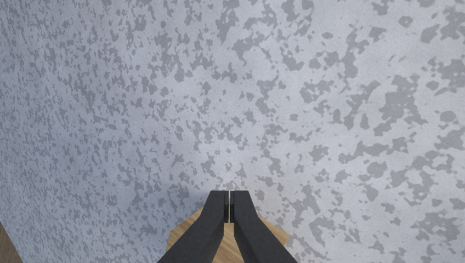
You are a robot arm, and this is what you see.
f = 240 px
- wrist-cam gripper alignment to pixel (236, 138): 0.5 cm to the right, 2.4 cm up
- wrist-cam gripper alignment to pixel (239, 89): 0.7 cm to the right, 6.1 cm up
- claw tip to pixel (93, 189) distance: 25.0 cm
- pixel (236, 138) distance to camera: 18.8 cm
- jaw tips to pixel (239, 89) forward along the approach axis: 5.4 cm
